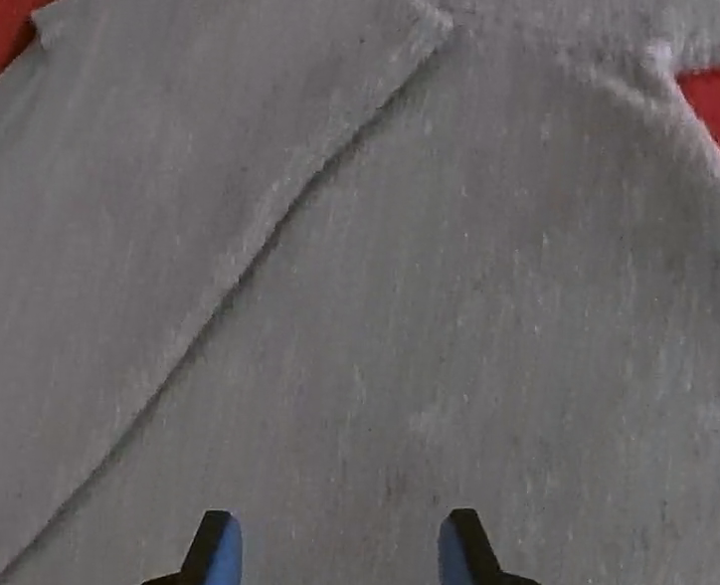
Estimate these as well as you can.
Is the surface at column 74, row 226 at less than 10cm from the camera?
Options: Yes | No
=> No
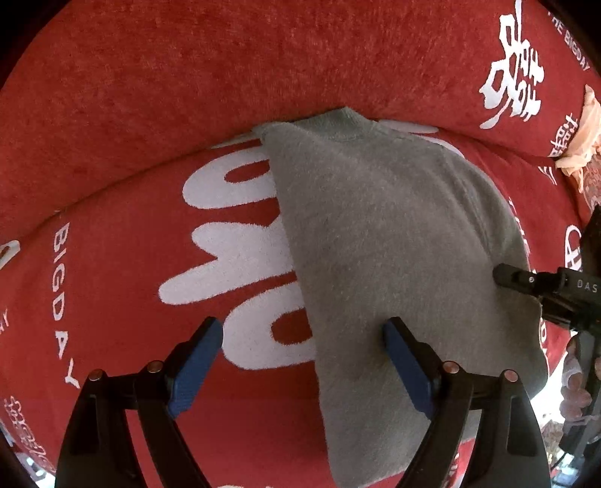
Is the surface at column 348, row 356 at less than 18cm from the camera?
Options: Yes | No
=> Yes
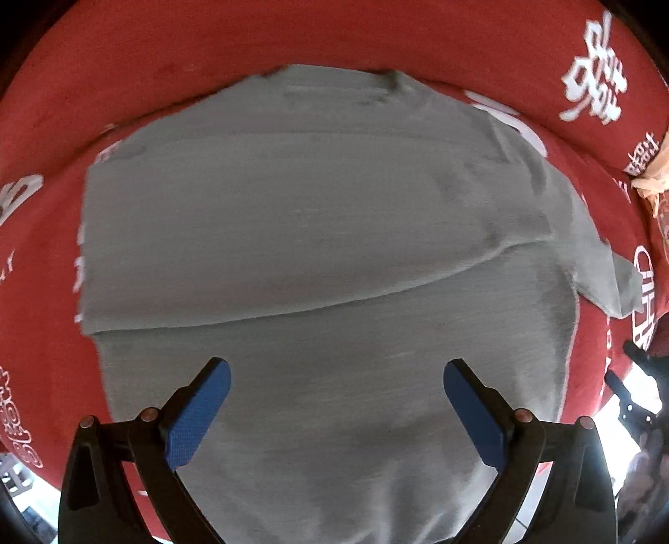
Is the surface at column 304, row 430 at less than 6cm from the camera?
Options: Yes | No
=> No
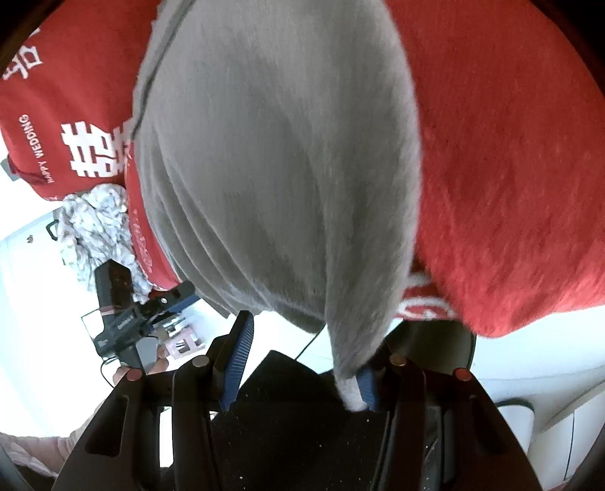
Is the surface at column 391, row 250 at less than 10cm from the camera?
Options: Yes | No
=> Yes
